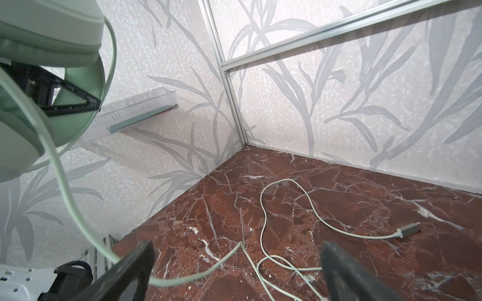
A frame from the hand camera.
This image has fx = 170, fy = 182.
### Which way should the camera pan to push the grey plug near (x=408, y=229) further from the centre of the view, right or left?
Left

### If you push the grey plug near (x=408, y=229) sideways from its right side, as seen from the camera, does it move toward the gripper or away from the gripper?
Toward the gripper

### Shifting the gripper to the camera's right: is that moving closer to the green cup near (x=47, y=25)?
No

### To shove the green cup near (x=47, y=25) toward the middle of the image, which side of it do you press on, left or right?
Left

### Ranked by vertical place in the image, with rank 1 nearest the top edge, which of the grey plug near (x=408, y=229) or the green cup near (x=47, y=25) has the lower-numbered rank?
The green cup

